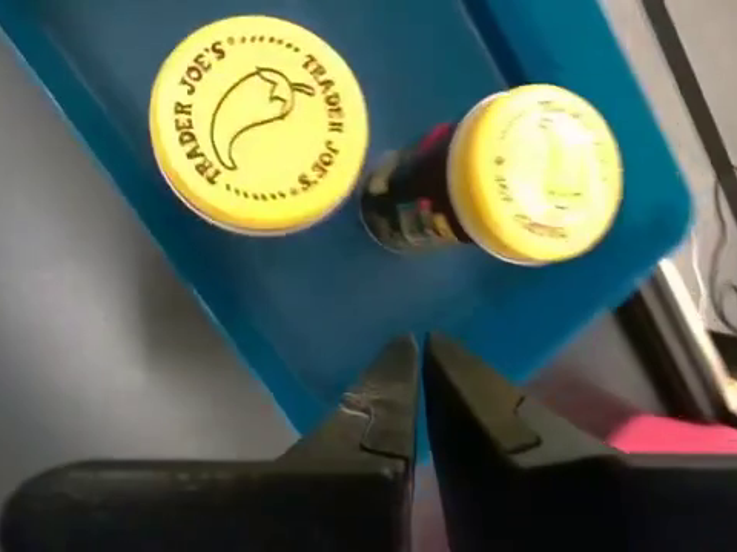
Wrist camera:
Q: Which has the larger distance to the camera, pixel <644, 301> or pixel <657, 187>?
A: pixel <644, 301>
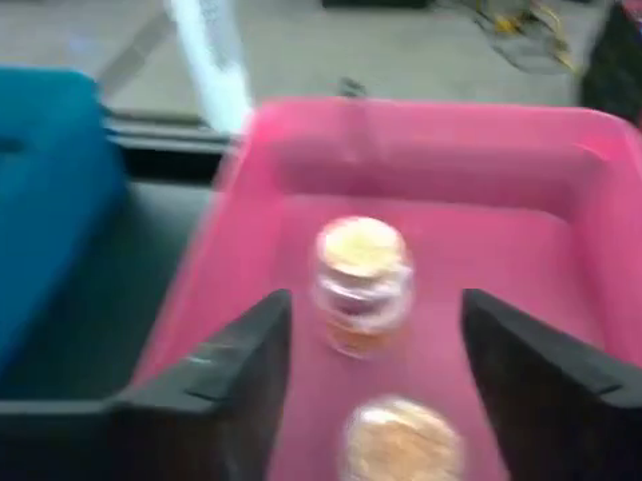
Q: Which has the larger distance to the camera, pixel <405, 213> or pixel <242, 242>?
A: pixel <405, 213>
